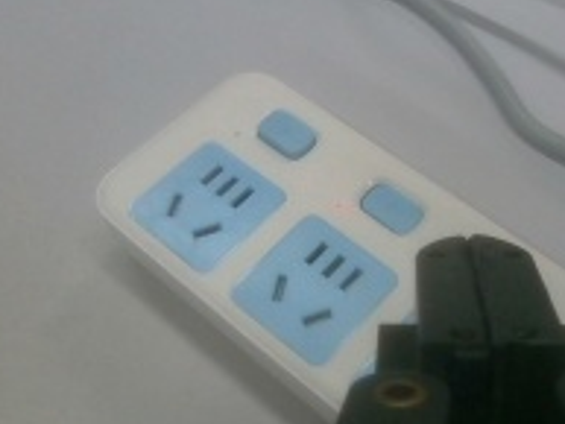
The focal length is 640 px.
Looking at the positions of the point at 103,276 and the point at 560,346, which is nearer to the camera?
the point at 560,346

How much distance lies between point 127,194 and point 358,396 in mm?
141

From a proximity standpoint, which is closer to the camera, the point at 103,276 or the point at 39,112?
the point at 103,276

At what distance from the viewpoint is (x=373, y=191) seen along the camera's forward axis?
18.8cm

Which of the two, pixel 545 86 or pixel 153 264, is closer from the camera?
pixel 153 264

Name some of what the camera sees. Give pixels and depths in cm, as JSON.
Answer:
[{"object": "blue button", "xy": [390, 206], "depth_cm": 18.5}, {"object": "power strip", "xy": [273, 247], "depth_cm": 18.3}]

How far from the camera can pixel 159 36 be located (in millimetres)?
276

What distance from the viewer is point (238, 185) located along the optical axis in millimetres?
195

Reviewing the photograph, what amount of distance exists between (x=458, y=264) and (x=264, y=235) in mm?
88

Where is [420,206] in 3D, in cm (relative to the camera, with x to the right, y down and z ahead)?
(4.1, -0.2, 18.4)

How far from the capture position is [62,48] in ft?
0.911

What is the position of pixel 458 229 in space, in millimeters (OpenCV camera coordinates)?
(51, 5, 179)

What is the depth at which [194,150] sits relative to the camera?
0.205m

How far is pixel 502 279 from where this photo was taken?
92 millimetres

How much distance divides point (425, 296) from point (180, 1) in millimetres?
228

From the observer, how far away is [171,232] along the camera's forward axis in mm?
190

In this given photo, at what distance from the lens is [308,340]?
167mm

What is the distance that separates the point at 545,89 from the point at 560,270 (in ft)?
0.325
